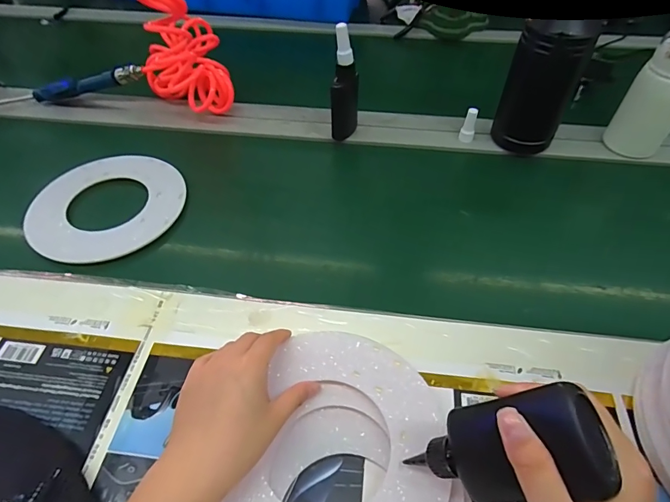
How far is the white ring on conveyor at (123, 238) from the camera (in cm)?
54.2
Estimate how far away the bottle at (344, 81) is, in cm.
59.7
